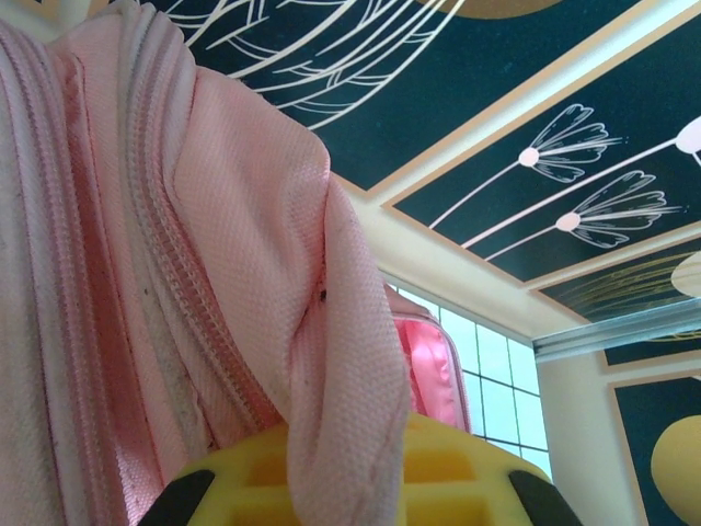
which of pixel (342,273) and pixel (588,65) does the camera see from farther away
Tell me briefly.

Pixel (588,65) is more distant.

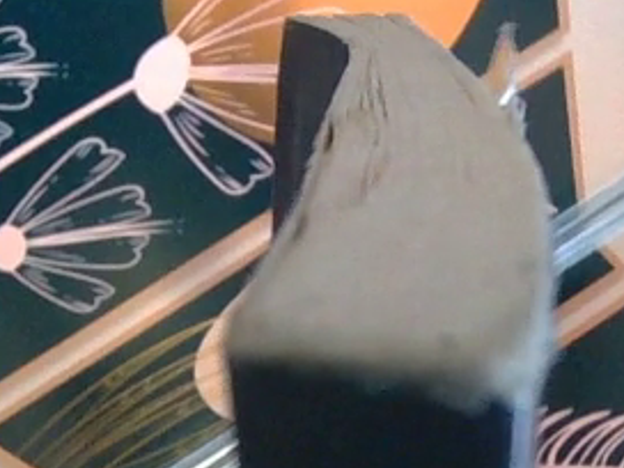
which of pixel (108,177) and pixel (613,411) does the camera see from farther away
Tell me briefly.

Pixel (613,411) is more distant.

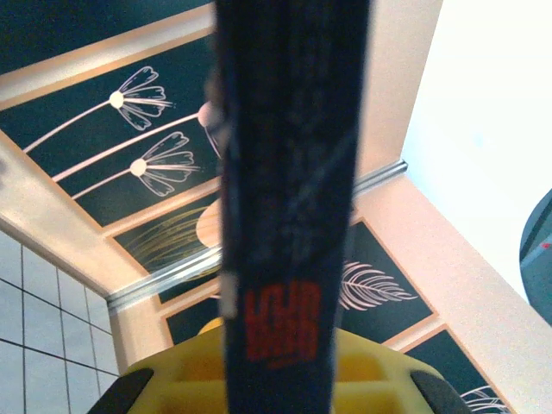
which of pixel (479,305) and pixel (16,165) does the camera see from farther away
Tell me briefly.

Pixel (479,305) is more distant.

